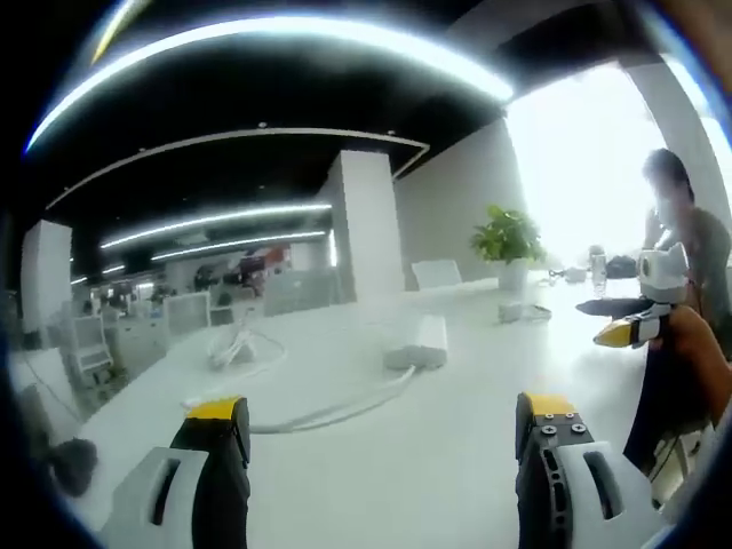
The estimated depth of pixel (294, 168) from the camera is 321.0 centimeters.
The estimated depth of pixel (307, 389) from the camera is 28.6 centimeters.
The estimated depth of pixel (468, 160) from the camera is 247.0 centimeters.
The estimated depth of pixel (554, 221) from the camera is 168.1 centimeters.
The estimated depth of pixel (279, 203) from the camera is 403.9 centimeters.
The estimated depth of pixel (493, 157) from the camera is 213.6 centimeters.
